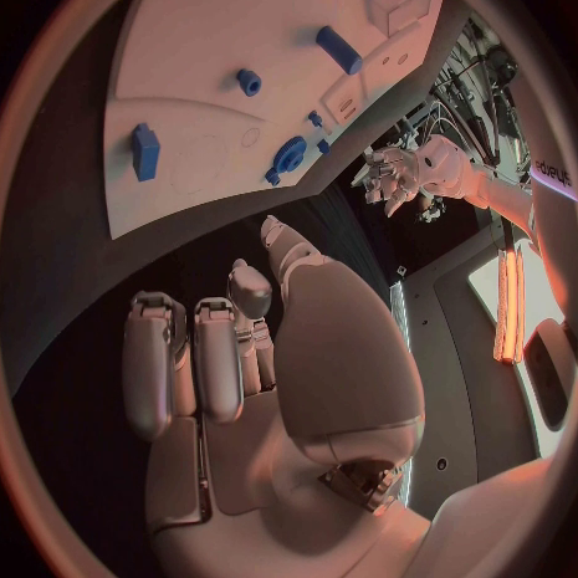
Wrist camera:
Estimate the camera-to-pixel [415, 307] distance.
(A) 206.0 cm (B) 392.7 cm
A
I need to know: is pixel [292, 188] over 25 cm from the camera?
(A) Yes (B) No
A
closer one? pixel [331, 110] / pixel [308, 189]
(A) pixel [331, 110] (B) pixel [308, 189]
A
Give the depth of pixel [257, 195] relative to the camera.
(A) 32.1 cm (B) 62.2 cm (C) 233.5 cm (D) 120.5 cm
A
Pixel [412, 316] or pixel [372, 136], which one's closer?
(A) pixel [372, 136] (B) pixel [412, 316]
A
